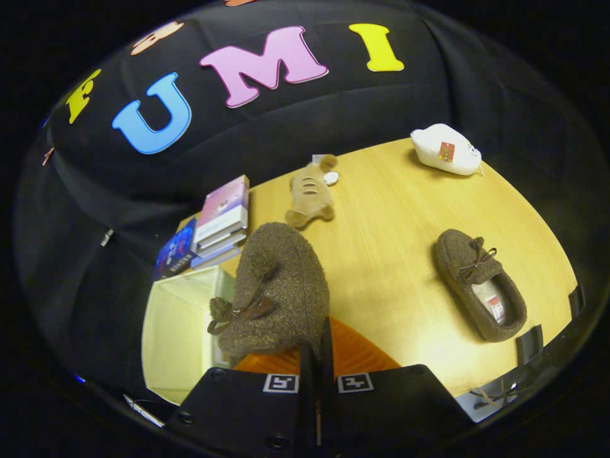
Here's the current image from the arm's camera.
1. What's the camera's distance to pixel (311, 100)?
57.4 cm
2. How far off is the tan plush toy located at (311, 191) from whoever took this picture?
49.5 cm
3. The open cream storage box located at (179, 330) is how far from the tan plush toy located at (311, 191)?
46.5 cm
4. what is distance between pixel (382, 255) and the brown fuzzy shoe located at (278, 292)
30.8 cm
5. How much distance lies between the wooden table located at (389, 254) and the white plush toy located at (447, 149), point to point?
30.9 cm
